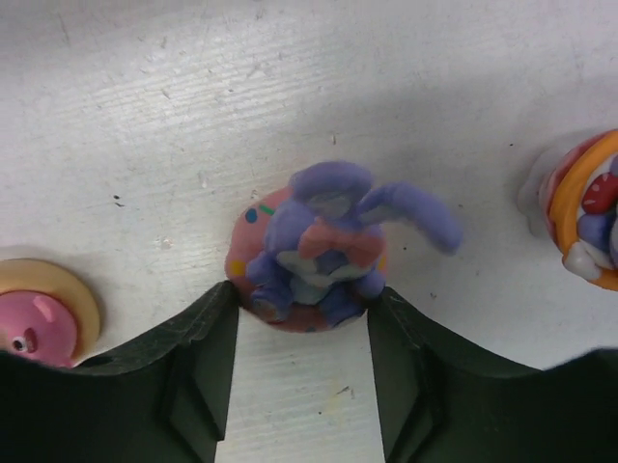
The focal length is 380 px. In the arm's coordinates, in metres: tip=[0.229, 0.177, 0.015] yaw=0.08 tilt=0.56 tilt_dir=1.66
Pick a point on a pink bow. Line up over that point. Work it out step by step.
Pink bow: at (361, 248)
Where the gripper would land: (299, 277)
Error right in the picture: about 0.018 m
Error up in the picture: about 0.026 m
Picture right, in the arm's axes = (cos(yaw), sin(yaw)) = (cos(0.08), sin(0.08)) = (0.997, 0.080)
Picture up, in the arm's axes = (-sin(yaw), cos(yaw)) = (-0.080, 0.997)
Move = error right * picture right + error up * picture up = 0.018 * (0.997, 0.080) + 0.026 * (-0.080, 0.997) = (0.016, 0.027) m
New position = tip + move = (0.229, 0.177) + (0.016, 0.027) = (0.245, 0.204) m
Distance to move = sqrt(0.016^2 + 0.027^2) = 0.031 m
Lined up already (within 0.02 m)? 0.031 >= 0.02, so no
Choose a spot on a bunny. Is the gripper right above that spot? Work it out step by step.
Bunny: at (323, 236)
Where the gripper would land: (299, 277)
Error right in the picture: about 0.007 m
Error up in the picture: about 0.030 m
Picture right, in the arm's axes = (cos(yaw), sin(yaw)) = (cos(0.08), sin(0.08)) = (0.997, 0.080)
Picture up, in the arm's axes = (-sin(yaw), cos(yaw)) = (-0.080, 0.997)
Move = error right * picture right + error up * picture up = 0.007 * (0.997, 0.080) + 0.030 * (-0.080, 0.997) = (0.005, 0.030) m
New position = tip + move = (0.229, 0.177) + (0.005, 0.030) = (0.234, 0.207) m
Distance to move = sqrt(0.005^2 + 0.030^2) = 0.030 m
Lined up (within 0.02 m)? 0.030 >= 0.02, so no
